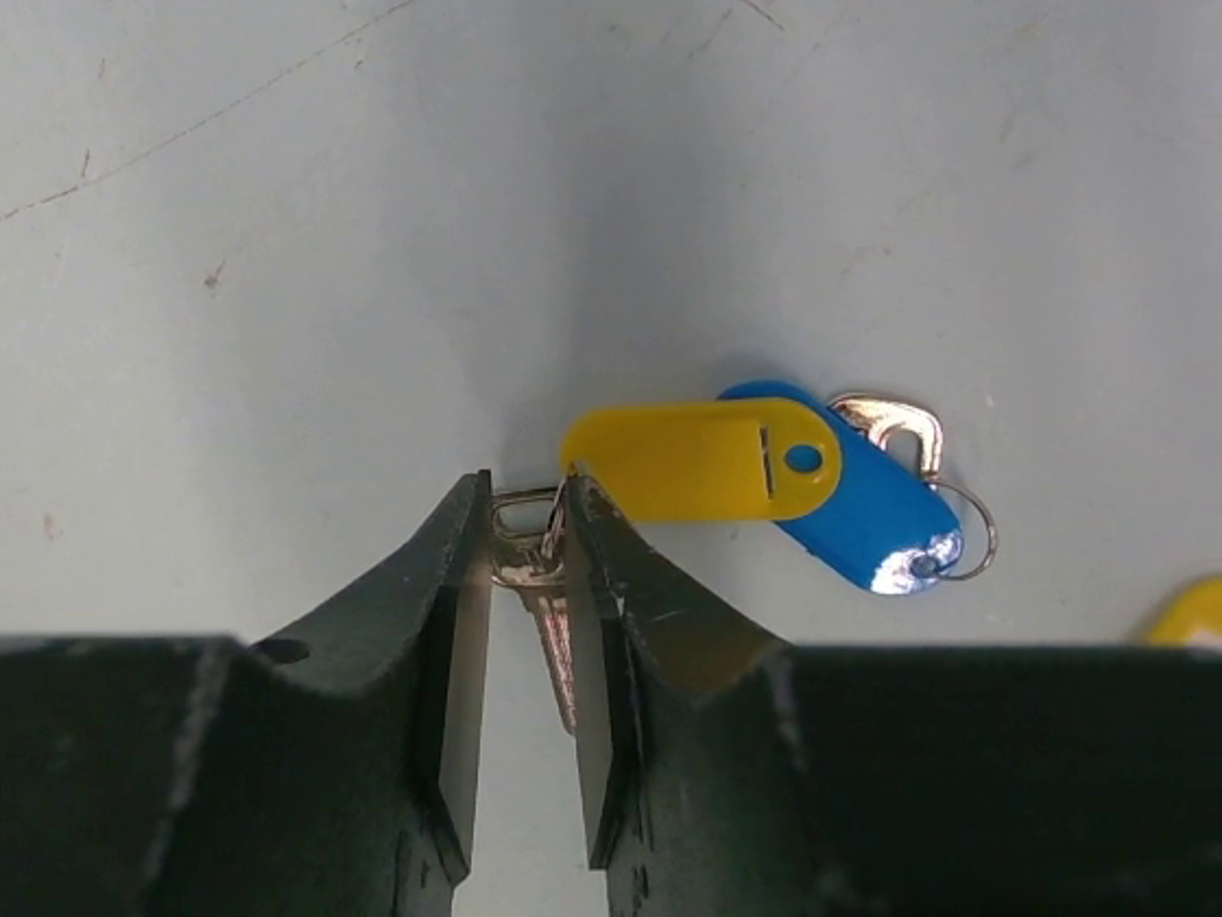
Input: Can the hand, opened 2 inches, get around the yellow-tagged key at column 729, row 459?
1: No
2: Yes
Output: 2: Yes
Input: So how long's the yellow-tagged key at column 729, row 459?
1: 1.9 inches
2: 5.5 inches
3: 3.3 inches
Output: 1: 1.9 inches
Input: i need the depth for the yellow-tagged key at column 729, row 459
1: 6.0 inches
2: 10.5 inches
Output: 1: 6.0 inches
